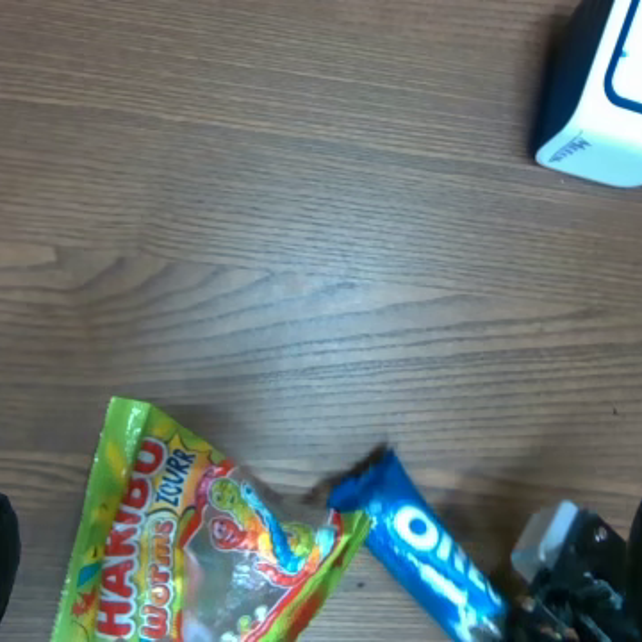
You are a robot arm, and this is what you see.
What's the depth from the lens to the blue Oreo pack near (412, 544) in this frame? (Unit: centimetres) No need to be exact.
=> 34 cm
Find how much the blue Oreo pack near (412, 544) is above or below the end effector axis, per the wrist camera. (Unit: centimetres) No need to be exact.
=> 19 cm down
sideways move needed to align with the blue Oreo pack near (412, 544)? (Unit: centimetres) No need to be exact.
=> 6 cm to the right
